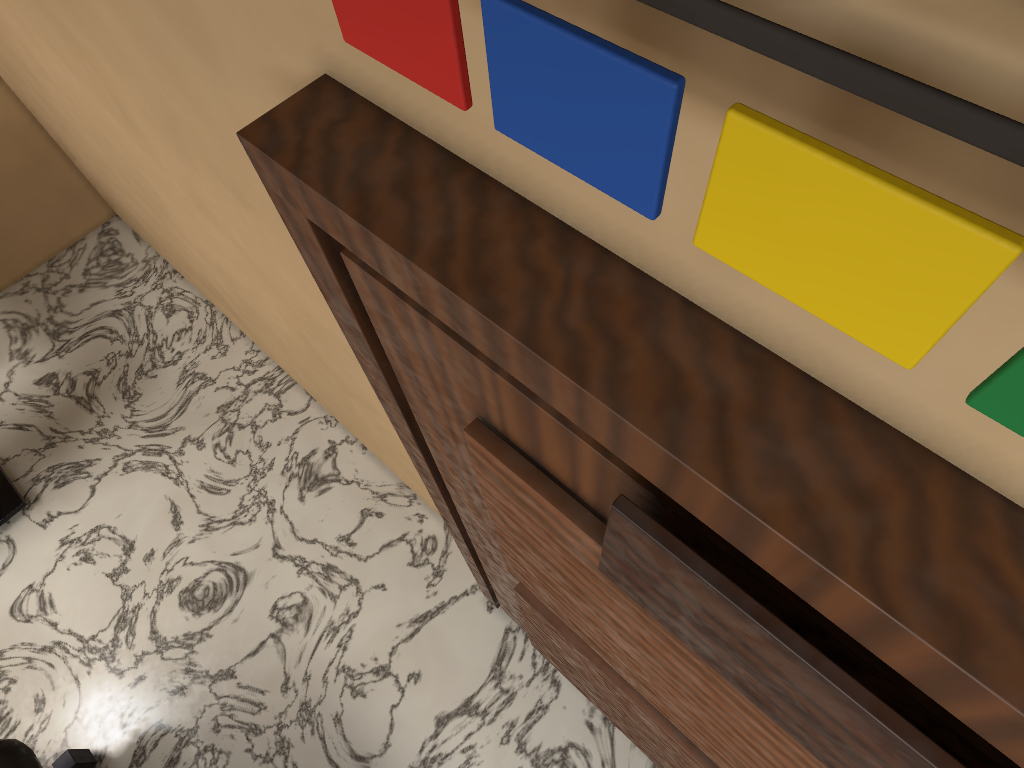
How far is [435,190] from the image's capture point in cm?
60.2

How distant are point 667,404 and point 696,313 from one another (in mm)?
87

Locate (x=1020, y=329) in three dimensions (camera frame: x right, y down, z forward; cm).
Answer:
(26.8, -2.9, 34.0)

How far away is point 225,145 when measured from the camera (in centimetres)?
118.0

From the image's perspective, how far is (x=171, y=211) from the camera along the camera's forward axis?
7.427ft

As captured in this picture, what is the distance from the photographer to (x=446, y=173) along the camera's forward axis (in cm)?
61.2

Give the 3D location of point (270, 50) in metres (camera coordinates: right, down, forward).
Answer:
(-0.284, -0.393, 0.758)

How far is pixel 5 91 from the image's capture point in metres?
3.264

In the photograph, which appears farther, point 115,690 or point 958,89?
point 115,690

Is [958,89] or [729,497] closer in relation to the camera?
[958,89]

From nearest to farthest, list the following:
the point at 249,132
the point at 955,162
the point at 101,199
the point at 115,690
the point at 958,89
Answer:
the point at 958,89
the point at 955,162
the point at 249,132
the point at 115,690
the point at 101,199

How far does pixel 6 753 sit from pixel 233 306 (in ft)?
6.042

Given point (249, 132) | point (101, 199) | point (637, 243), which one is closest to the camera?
point (637, 243)

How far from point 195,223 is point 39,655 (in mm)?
2097

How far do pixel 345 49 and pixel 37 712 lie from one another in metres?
3.201

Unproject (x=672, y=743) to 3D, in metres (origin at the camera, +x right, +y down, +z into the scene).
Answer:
(0.368, 0.824, 1.476)

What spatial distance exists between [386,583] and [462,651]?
446 mm

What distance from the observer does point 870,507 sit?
431 mm

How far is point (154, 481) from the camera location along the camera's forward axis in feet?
10.310

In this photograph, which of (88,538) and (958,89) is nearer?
(958,89)

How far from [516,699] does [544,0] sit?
8.630 feet

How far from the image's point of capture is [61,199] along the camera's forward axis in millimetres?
3760

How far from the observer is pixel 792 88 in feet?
1.103
